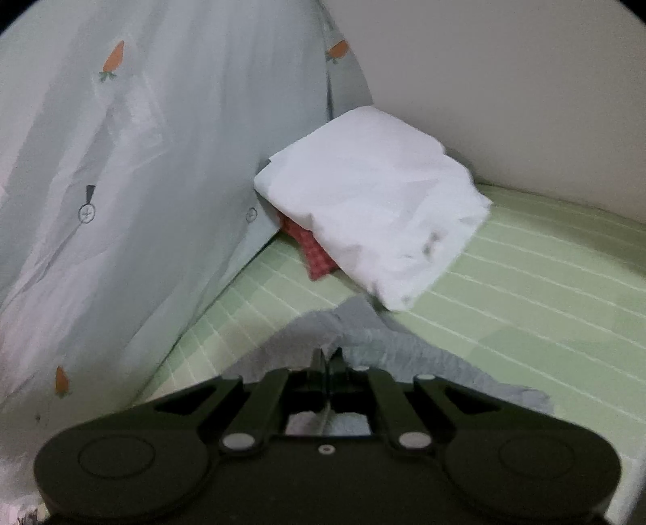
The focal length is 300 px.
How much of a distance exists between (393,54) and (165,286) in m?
0.52

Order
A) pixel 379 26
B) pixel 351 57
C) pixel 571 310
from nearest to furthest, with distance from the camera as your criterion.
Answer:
pixel 571 310
pixel 379 26
pixel 351 57

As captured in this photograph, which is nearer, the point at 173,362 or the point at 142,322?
the point at 142,322

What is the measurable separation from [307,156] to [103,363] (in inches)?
18.49

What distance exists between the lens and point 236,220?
49.3 centimetres

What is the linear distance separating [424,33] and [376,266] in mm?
354

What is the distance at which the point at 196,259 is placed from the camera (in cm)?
45.3

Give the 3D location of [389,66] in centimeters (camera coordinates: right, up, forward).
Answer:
(10.1, 35.6, 39.9)

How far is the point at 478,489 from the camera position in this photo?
0.04 metres

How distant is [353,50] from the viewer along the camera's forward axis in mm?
415

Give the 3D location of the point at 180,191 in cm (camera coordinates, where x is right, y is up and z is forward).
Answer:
(-21.2, 12.8, 37.9)

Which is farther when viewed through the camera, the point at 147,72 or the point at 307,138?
the point at 307,138

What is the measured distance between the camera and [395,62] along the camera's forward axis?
0.39 meters

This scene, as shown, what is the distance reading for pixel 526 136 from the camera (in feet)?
1.07

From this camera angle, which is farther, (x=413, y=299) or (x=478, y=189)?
(x=478, y=189)

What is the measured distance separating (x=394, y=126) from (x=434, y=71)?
0.12m

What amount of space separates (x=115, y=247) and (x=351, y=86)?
18.63 inches

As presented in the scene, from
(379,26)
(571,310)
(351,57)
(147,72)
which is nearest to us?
(571,310)

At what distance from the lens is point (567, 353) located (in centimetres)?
21.5

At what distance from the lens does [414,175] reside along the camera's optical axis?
39.0 cm

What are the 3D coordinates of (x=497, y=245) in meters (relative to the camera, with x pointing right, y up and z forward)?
(0.220, 0.046, 0.348)

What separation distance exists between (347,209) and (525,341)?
0.27 meters

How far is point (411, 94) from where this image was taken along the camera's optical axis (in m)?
0.42
